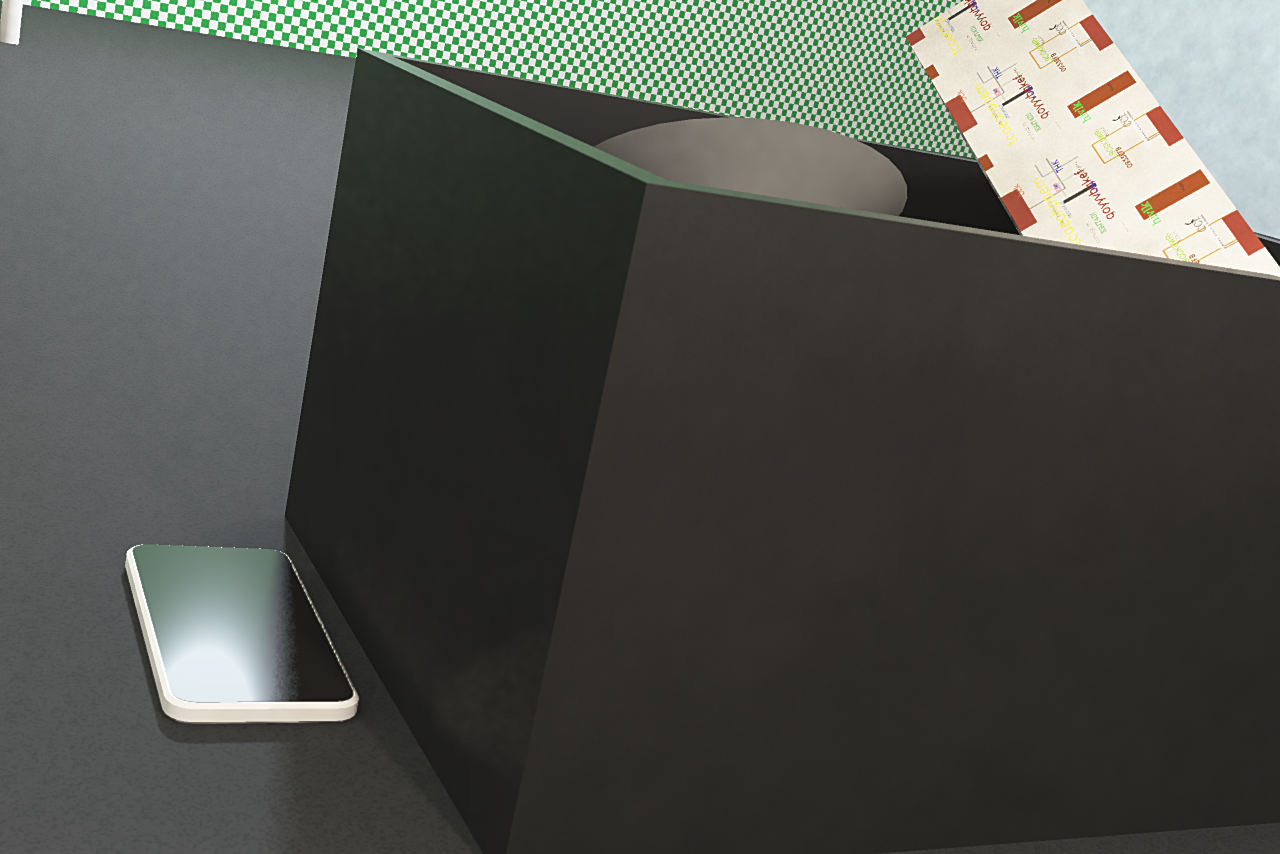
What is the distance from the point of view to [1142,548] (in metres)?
0.551

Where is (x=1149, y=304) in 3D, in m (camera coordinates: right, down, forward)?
(0.169, -0.041, 0.514)

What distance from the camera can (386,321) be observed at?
0.616m

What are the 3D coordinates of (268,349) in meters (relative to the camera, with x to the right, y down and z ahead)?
(-0.241, -0.050, 1.006)

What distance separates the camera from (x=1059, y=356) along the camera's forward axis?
505mm

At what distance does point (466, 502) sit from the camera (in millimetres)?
526

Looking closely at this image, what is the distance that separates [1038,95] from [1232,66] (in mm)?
3889

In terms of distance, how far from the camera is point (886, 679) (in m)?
0.520

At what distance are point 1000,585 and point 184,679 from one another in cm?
28.5

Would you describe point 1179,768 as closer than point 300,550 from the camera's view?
Yes

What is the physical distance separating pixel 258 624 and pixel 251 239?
2.585 ft

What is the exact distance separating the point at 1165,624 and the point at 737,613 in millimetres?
184

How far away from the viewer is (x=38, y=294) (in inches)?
40.06

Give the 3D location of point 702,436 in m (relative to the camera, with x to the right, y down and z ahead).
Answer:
(0.018, 0.003, 0.457)

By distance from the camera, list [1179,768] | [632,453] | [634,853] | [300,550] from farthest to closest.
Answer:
[300,550]
[1179,768]
[634,853]
[632,453]

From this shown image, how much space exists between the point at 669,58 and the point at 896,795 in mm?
3528

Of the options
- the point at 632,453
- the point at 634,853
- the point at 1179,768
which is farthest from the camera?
the point at 1179,768

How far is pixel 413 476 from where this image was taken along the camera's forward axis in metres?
0.575

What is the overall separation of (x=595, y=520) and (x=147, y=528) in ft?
1.026

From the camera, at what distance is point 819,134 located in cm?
60.4

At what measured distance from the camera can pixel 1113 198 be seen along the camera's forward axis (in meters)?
0.601

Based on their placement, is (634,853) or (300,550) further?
(300,550)
